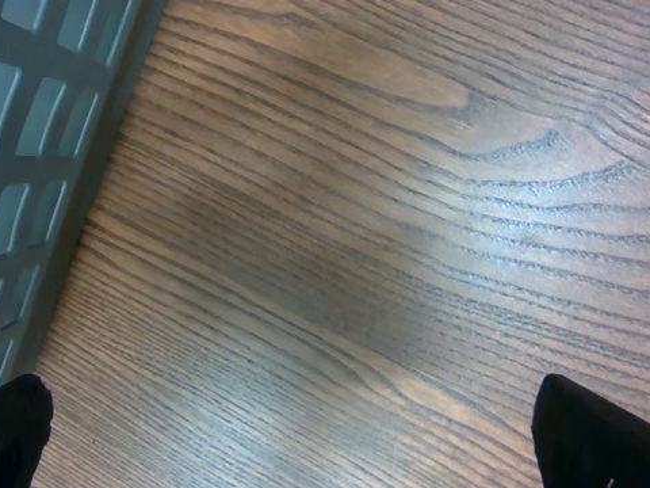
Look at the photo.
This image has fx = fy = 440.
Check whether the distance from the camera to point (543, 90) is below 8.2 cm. no
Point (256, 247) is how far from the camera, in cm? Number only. 20.9
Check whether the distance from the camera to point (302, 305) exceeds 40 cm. no
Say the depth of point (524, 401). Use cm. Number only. 20.8
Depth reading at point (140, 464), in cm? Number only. 23.0
